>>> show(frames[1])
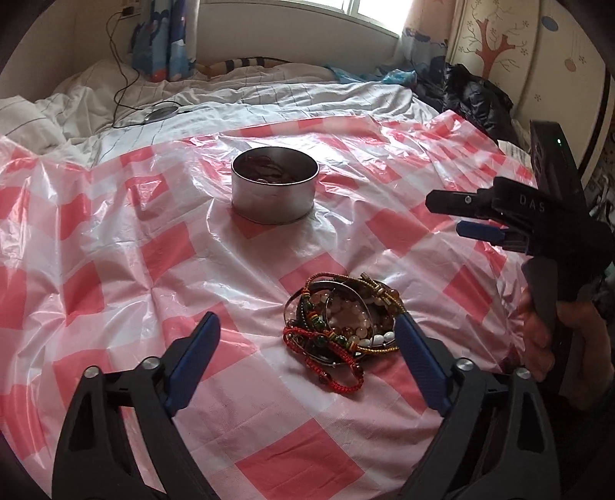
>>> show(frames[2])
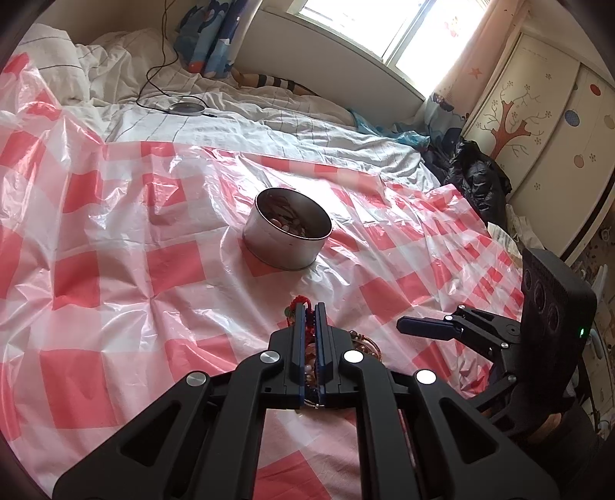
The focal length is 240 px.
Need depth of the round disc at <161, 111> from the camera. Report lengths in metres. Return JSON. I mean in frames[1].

{"value_m": 0.473}

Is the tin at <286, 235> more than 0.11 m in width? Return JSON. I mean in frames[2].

{"value": false}

